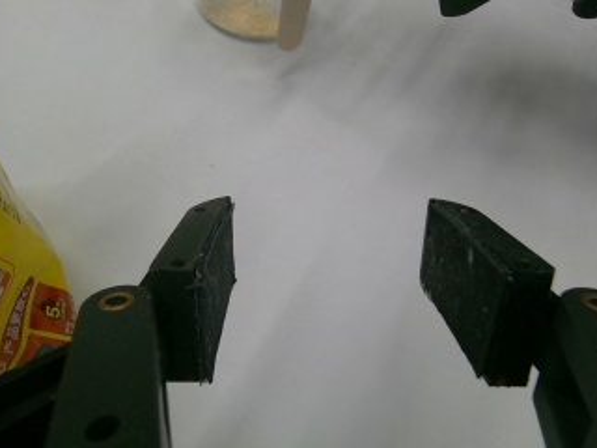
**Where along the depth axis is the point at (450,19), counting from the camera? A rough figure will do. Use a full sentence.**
The distance from the camera to the point at (450,19) is 345 millimeters.

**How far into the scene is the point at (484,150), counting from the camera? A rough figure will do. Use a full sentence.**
From the lens, the point at (484,150) is about 280 millimeters away.

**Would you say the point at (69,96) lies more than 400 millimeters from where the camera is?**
no

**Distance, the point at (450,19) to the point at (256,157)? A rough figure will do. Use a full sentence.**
The direct distance between the point at (450,19) and the point at (256,157) works out to 231 millimeters.

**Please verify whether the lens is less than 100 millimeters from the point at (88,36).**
no

